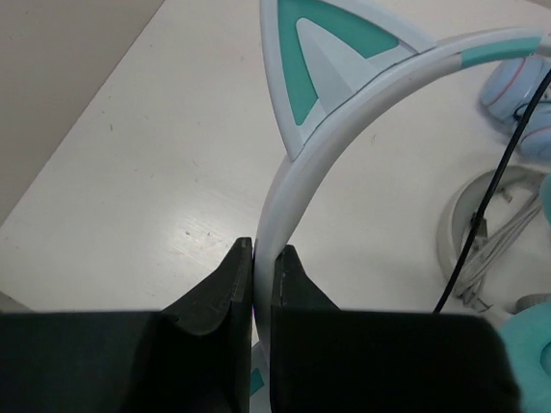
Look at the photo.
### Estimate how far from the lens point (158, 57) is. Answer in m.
The camera is 0.535 m from point (158, 57).

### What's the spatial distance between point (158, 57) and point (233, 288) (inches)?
They're about 20.6 in apart.

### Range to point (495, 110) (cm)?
It's roughly 46.0 cm from the lens.

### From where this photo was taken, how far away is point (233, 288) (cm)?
It's about 9.3 cm away.

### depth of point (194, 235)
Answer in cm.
About 46.0 cm.

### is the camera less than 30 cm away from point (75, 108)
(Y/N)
N

